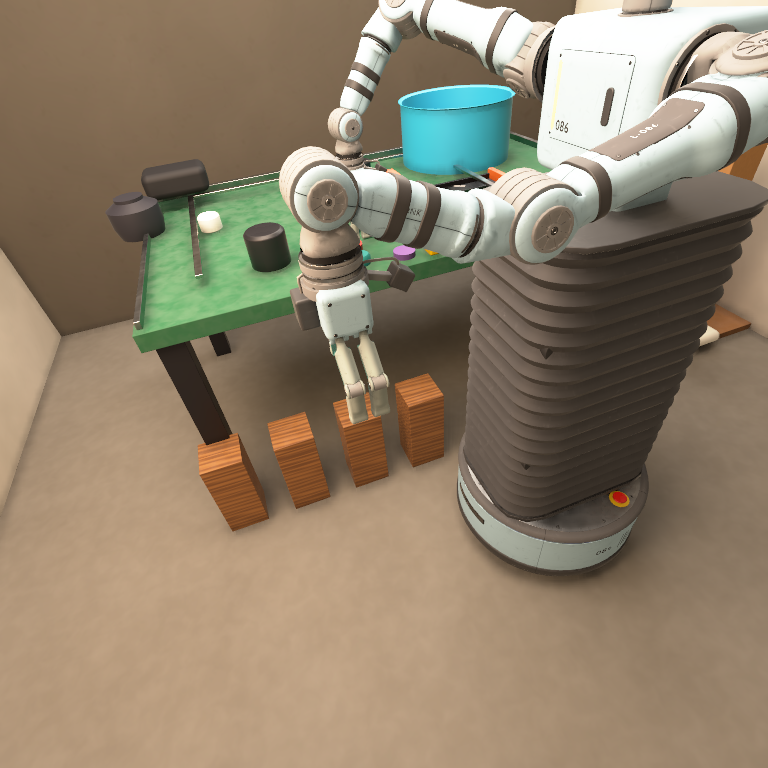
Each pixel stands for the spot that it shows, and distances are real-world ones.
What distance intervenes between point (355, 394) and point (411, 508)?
1.075 m

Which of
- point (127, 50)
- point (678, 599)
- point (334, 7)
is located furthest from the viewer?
point (334, 7)

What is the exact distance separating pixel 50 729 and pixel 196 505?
63.8 cm

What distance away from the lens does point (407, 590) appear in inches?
49.60

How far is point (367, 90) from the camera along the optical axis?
0.937 m

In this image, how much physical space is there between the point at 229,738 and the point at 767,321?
241.6cm

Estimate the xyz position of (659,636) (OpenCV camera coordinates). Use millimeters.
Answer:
(686, 629, 1120)

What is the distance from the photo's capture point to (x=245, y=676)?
1135mm

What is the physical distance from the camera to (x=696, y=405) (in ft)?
5.504

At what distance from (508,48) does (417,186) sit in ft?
1.865

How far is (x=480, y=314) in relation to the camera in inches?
36.42

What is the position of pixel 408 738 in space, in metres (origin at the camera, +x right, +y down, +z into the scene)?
(0.055, 0.798, 1.013)

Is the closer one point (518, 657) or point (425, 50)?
point (518, 657)

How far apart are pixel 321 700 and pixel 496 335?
95.4cm

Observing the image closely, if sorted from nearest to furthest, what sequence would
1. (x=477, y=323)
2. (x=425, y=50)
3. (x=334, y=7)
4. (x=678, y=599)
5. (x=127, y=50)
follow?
(x=477, y=323) < (x=678, y=599) < (x=127, y=50) < (x=334, y=7) < (x=425, y=50)

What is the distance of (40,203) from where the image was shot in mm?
2064

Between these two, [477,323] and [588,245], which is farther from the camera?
[477,323]

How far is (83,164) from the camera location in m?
2.033

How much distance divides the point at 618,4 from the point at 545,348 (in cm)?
233.1

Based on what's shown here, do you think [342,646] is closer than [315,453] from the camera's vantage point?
Yes

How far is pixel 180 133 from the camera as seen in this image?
208.8cm

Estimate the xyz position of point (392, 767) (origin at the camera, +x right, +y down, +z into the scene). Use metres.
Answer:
(0.018, 0.833, 0.977)

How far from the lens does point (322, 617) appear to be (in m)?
1.226
